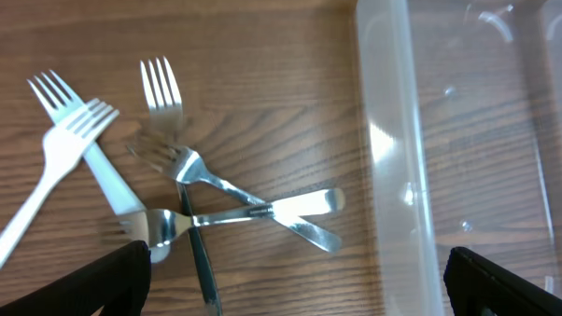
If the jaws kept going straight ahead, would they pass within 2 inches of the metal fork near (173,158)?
no

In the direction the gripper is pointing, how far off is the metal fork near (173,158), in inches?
5 inches

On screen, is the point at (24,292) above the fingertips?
no

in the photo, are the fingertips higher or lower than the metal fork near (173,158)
lower

